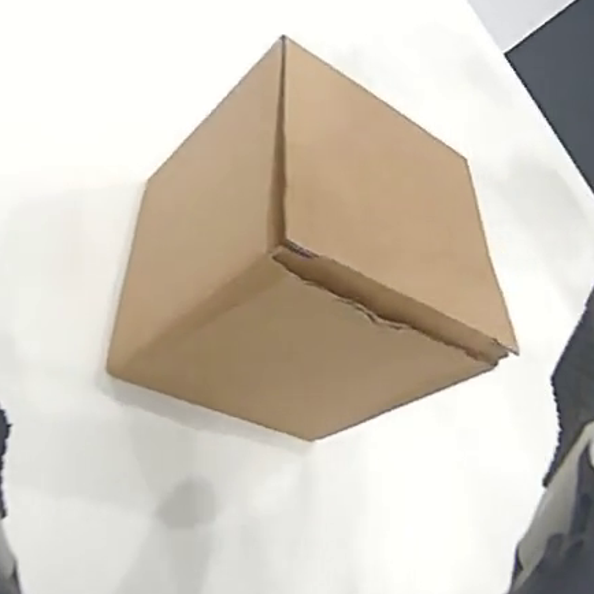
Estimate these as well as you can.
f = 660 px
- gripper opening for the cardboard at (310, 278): 0.118 m
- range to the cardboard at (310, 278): 0.150 m
